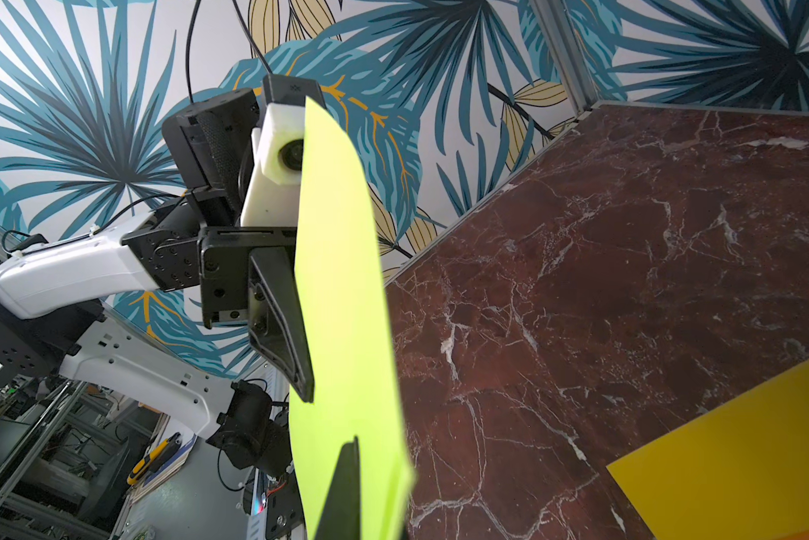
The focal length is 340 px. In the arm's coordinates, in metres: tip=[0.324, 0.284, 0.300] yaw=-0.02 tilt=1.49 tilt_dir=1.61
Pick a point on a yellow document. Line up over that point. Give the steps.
Yellow document: pixel (749, 449)
Where the gripper would land: below the picture
Gap right in the picture ≈ 0.146 m
Gap up in the picture ≈ 0.091 m
Picture right, in the arm's axes = (cos(yaw), sin(yaw)) = (cos(-0.02), sin(-0.02)) = (1.000, -0.020)
Picture up, in the arm's axes = (-sin(yaw), cos(yaw)) = (0.020, 1.000)
Move = gap right × picture right + gap up × picture up = 0.146 × (1.000, -0.020) + 0.091 × (0.020, 1.000) = (0.148, 0.088) m
Target = tip + move = (0.324, 0.284) + (0.148, 0.088) = (0.472, 0.372) m
Length of the move = √(0.148² + 0.088²) = 0.172 m
Lined up before moving (within 0.02 m)? 0.172 ≥ 0.02, so no
